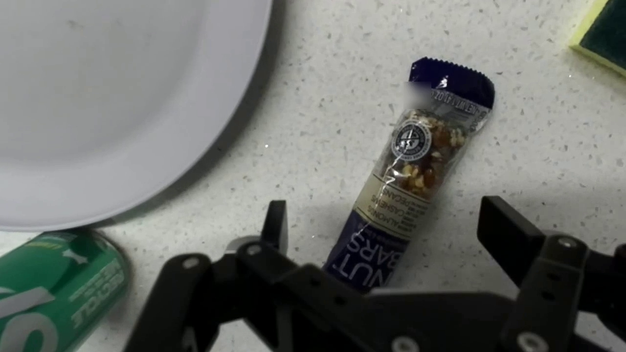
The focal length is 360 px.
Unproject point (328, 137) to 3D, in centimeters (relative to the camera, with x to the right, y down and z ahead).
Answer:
(0.7, -2.1, 19.1)

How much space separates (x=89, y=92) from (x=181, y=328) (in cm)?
15.1

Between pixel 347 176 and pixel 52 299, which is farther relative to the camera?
pixel 347 176

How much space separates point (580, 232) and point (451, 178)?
0.081 metres

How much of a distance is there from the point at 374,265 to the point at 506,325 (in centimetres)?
11.1

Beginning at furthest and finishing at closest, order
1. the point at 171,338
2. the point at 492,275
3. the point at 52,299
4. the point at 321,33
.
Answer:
the point at 492,275
the point at 321,33
the point at 52,299
the point at 171,338

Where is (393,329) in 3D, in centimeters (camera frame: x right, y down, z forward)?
(1.6, 3.2, 7.4)

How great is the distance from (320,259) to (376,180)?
59mm

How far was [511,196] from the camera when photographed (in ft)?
0.649

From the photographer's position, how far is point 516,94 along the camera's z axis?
18.6 cm

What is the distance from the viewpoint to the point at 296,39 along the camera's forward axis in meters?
0.180

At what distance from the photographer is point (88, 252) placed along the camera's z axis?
182 millimetres

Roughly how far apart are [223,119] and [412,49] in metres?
0.101

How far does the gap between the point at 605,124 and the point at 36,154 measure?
0.299m

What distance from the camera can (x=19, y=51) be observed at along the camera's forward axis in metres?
0.178

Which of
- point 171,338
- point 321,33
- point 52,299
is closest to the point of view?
point 171,338

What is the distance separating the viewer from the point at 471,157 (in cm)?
19.3

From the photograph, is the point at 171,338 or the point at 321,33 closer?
the point at 171,338

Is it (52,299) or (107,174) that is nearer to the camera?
(52,299)

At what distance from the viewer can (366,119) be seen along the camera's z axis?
0.621ft

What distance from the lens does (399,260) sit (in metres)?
0.191

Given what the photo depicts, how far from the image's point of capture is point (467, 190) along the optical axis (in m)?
0.197

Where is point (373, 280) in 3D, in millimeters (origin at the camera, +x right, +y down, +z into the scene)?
(30, 54, 187)
